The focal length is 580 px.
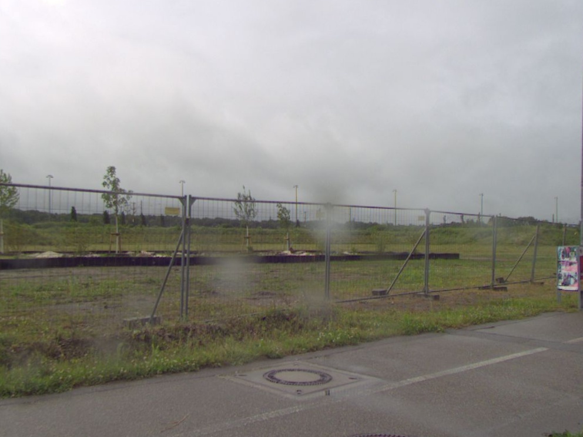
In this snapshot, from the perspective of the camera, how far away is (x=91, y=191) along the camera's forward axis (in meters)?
7.25

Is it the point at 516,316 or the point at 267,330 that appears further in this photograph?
the point at 516,316

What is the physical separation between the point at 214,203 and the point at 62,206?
2498mm

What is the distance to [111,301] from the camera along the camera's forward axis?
1228 cm

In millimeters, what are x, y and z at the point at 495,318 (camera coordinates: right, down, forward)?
(3397, 1624, 10055)

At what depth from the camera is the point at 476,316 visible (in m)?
9.80

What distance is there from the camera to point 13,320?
9.17m

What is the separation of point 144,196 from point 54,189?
138 cm

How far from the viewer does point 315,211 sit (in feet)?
35.3

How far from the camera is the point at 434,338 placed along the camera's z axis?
816cm

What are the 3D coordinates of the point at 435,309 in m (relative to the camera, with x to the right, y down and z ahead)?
(2.66, 1.64, 11.06)

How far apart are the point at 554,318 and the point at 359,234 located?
3.71 m

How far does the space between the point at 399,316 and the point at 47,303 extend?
311 inches

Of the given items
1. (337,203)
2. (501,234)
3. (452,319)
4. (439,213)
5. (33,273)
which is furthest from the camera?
(33,273)

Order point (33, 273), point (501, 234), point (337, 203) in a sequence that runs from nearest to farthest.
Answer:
1. point (337, 203)
2. point (501, 234)
3. point (33, 273)

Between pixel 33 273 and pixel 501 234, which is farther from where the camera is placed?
pixel 33 273

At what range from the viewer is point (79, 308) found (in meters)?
11.1

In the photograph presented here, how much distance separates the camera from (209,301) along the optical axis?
11966mm

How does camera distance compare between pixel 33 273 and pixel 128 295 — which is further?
pixel 33 273

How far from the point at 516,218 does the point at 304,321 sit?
10651 millimetres

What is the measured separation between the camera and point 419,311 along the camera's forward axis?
10462mm

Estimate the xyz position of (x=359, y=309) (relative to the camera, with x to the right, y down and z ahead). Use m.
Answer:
(1.20, 1.57, 10.52)

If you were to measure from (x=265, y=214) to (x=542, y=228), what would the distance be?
40.8ft
